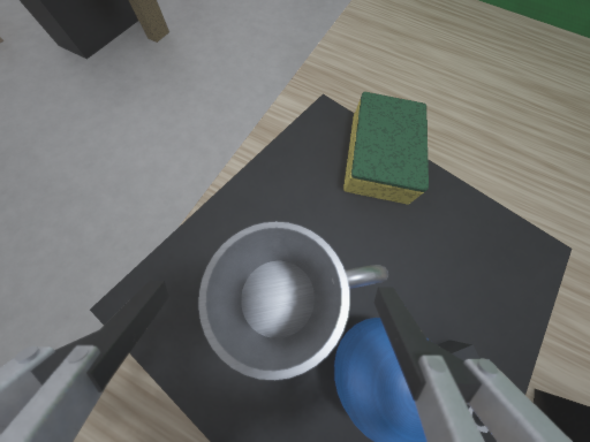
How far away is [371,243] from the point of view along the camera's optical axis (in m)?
0.207

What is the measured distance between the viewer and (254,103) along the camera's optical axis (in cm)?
134.3

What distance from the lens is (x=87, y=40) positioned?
1.347 m

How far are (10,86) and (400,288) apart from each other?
2.207 m

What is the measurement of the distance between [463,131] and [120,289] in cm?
38.7

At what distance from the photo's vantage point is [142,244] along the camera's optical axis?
1.008 metres

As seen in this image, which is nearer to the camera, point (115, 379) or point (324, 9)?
point (115, 379)

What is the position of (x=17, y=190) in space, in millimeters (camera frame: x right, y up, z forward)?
(-1328, 146, 1064)

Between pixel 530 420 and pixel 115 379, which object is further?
pixel 115 379

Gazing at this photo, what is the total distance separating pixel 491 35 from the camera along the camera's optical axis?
33.3 centimetres

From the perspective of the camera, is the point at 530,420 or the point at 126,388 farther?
the point at 126,388

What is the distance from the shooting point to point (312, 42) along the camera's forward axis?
5.167 feet

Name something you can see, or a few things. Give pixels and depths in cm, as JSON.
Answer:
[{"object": "ball", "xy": [375, 386], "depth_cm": 11.5}, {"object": "mug", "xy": [277, 299], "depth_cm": 18.1}, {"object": "sponge", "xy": [388, 149], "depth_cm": 20.6}]

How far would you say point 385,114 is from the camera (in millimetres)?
221

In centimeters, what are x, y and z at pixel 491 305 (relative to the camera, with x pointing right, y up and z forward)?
(17.1, -7.4, 19.3)

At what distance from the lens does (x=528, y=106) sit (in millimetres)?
284

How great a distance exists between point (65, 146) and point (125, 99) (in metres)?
0.406

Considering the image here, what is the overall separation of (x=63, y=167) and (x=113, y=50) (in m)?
0.891
